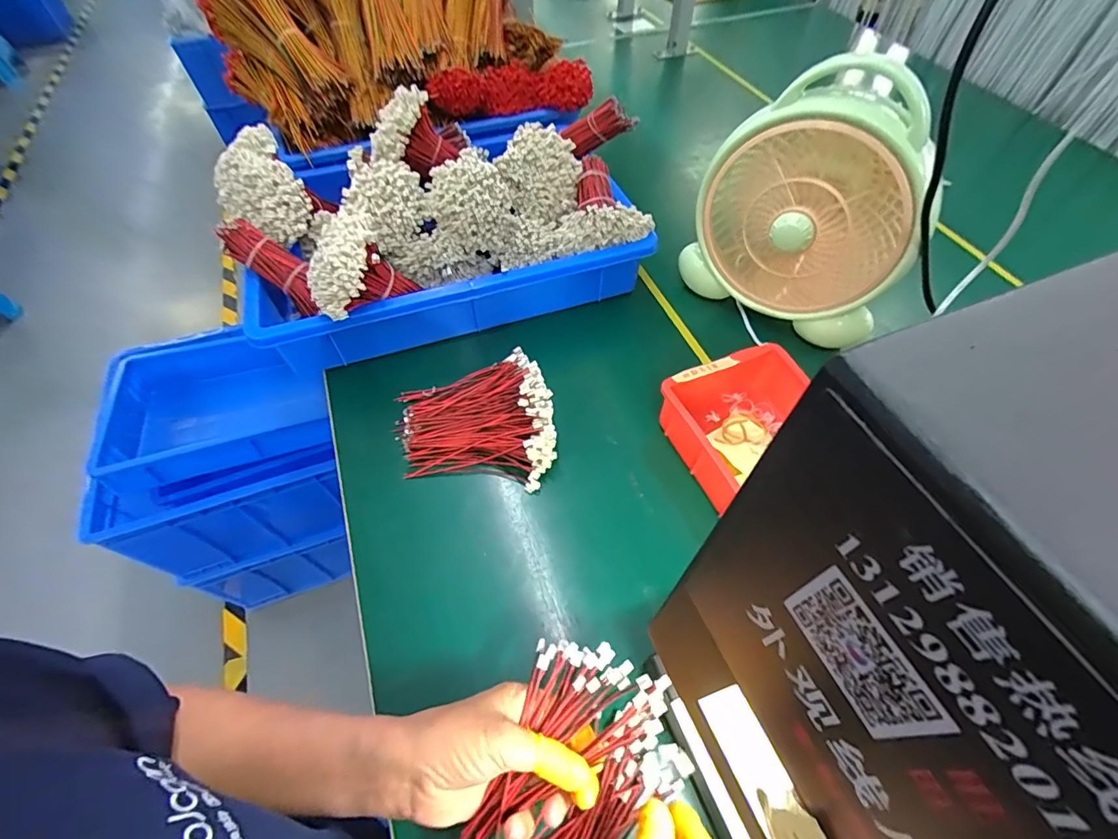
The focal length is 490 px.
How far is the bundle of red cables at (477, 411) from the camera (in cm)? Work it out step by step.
Endpoints: (397, 430), (555, 429)
Actual span ≈ 15.2 cm
Span in pixels = √((555 − 397)² + (430 − 429)²) = 158 px
Depth = focal length × actual span / span in pixels = 490 × 15.2 / 158 = 47.1 cm
